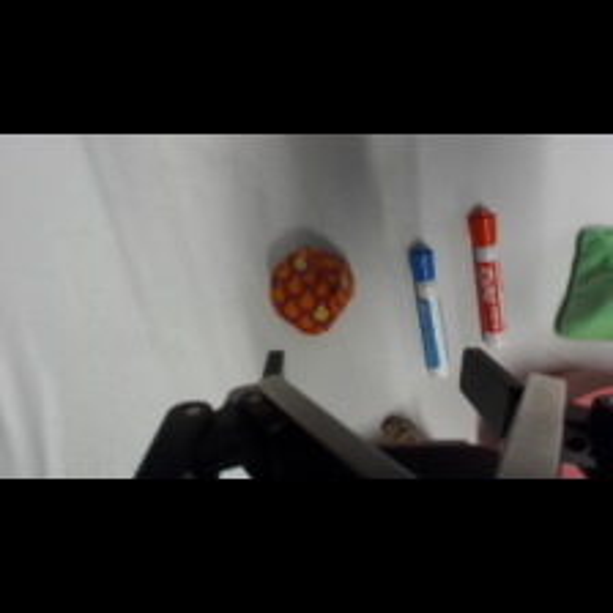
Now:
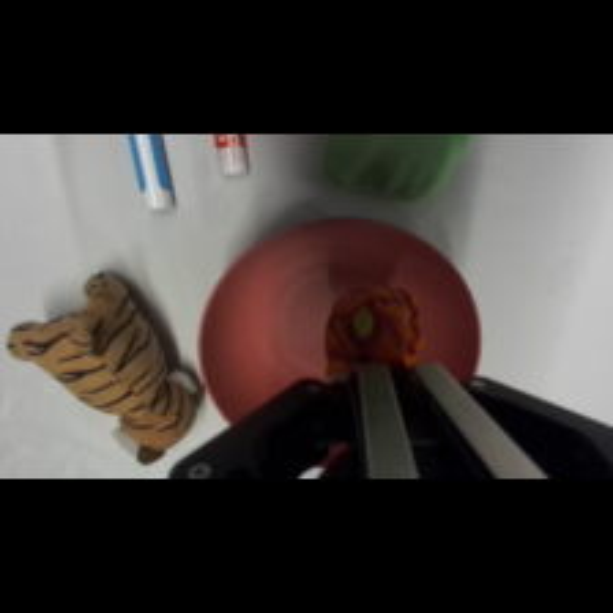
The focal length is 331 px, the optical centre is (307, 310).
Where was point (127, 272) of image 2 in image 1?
[403, 414]
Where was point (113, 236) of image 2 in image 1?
[396, 392]
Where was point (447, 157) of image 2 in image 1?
out of view
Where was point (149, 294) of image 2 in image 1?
[418, 426]
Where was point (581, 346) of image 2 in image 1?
out of view
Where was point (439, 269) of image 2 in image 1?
out of view
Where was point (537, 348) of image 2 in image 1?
out of view
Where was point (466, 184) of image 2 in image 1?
out of view
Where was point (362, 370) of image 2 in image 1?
on the gripper
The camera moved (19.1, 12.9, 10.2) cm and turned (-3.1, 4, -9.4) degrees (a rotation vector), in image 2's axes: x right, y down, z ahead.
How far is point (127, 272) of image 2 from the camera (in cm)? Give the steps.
Match in image 1: (403, 414)
Lens distortion: small
Without the rotation = (403, 414) rotated by (3.1, -4, 9.4) degrees = (361, 405)
Shift in x = 361 - 127 = 234 px
Pixels from centre = 361 - 307 = 54 px
Depth = (focal length × move right - pixels from centre × move ahead) / shift = (331 × 19.1 - 54 × 10.2) / 234 = (6322.1 - 550.8) / 234 = 5771.3 / 234 = 24.7 cm
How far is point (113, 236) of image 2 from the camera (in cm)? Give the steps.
Match in image 1: (396, 392)
Lens distortion: small
Without the rotation = (396, 392) rotated by (3.1, -4, 9.4) degrees = (358, 383)
Shift in x = 358 - 113 = 245 px
Pixels from centre = 358 - 307 = 51 px
Depth = (focal length × move right - pixels from centre × move ahead) / shift = (331 × 19.1 - 51 × 10.2) / 245 = (6322.1 - 520.2) / 245 = 5801.9 / 245 = 23.7 cm
